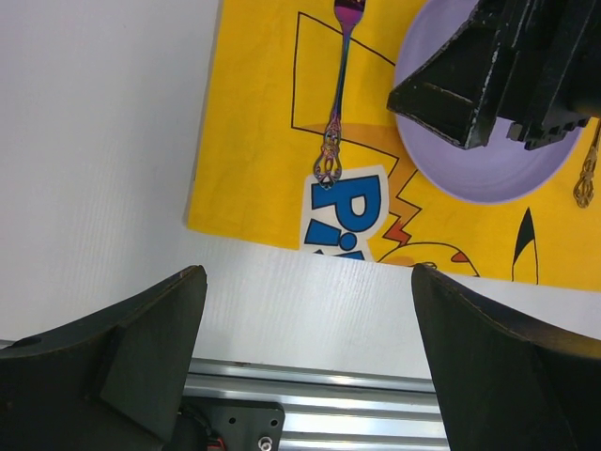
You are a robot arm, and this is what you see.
How far from the camera would you say the surface at (579, 184) is in millimeters? Answer in a sentence. Relative to the camera, the surface at (579, 184) sits at a depth of 386 mm.
What distance separates the surface at (579, 184) from the surface at (508, 177) in millimeters? Answer in a sentence. The distance of the surface at (579, 184) from the surface at (508, 177) is about 98 mm.
Would you say the surface at (75, 73) or the surface at (508, 177) is farther from the camera? Answer in a sentence. Of the surface at (75, 73) and the surface at (508, 177), the camera is farther from the surface at (508, 177).
Between the surface at (516, 398) and the surface at (137, 78), what's closest to the camera? Answer in a sentence. Of the surface at (137, 78) and the surface at (516, 398), the one nearer the lens is the surface at (516, 398).
How far is the surface at (75, 73) away from the surface at (137, 78) in millimeters? Answer in a sentence. Taking depth into account, the surface at (75, 73) and the surface at (137, 78) are 44 mm apart.
Give the 3D distance separating the surface at (464, 61) and the surface at (516, 398). In millimeters, please. Answer in a sentence. The real-world distance between the surface at (464, 61) and the surface at (516, 398) is approximately 188 mm.
